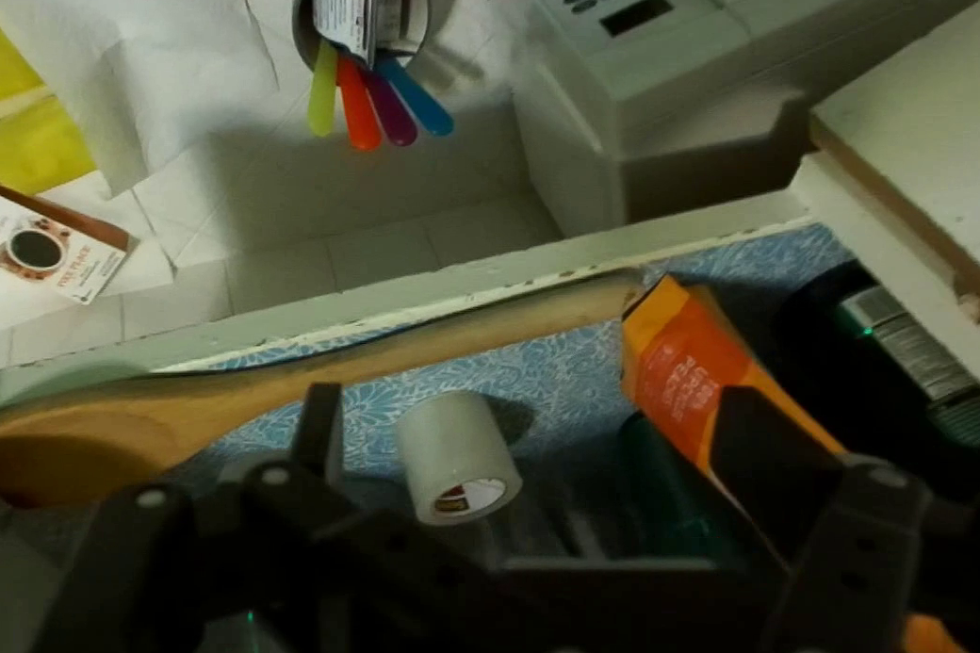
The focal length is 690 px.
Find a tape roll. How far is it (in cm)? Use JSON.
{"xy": [463, 477], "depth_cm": 33.7}
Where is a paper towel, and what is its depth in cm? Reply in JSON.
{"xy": [153, 64], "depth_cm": 55.0}
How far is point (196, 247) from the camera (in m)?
0.713
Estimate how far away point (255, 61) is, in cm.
57.4
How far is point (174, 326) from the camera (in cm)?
68.1
